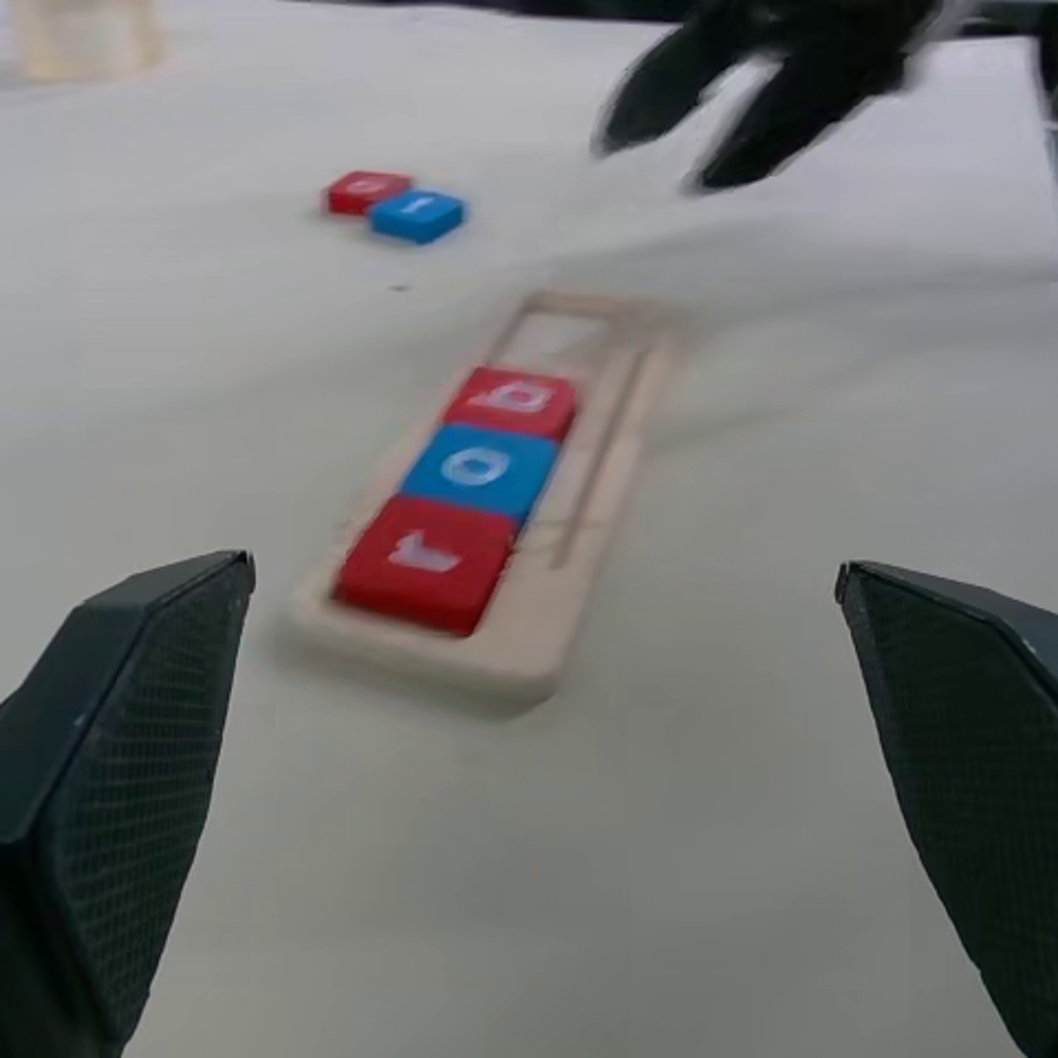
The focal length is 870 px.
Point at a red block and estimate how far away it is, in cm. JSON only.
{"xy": [426, 563], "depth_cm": 19.8}
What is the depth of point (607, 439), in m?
0.249
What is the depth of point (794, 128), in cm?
28.3
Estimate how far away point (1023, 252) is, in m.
0.357
